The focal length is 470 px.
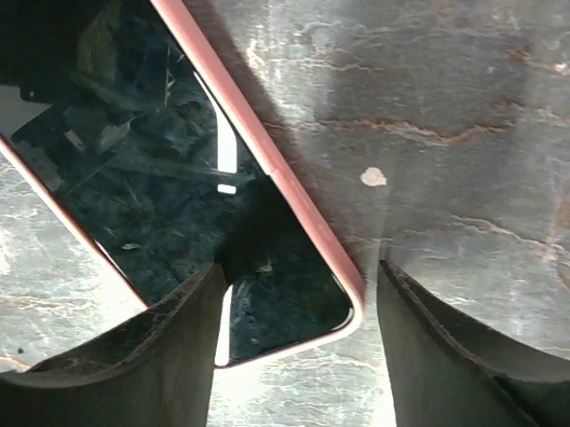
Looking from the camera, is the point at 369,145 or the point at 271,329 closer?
the point at 369,145

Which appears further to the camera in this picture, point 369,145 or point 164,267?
point 164,267

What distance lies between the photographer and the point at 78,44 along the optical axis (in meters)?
0.133

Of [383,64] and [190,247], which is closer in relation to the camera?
[383,64]

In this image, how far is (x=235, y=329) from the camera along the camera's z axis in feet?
0.568

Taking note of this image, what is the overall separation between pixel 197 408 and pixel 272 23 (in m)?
0.099

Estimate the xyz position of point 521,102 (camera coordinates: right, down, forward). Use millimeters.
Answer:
(60, -28, 116)

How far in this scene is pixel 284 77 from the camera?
128mm

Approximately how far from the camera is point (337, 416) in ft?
0.628

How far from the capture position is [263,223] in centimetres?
14.8

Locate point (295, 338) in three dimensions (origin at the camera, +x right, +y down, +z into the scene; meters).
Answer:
(0.004, 0.045, 0.169)

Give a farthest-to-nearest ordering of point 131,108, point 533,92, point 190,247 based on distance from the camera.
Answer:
point 190,247
point 131,108
point 533,92

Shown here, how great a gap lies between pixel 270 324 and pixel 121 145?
0.079 m

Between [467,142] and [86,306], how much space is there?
16.1 centimetres

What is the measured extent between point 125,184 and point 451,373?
118mm

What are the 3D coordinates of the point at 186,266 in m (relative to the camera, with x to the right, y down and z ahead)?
(-0.034, 0.019, 0.165)

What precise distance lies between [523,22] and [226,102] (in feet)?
0.256

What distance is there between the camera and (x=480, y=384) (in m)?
0.061

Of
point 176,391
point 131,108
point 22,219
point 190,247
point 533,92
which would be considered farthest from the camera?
point 22,219

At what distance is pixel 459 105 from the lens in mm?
120

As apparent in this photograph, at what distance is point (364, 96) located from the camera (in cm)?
12.5

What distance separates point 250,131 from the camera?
135 mm
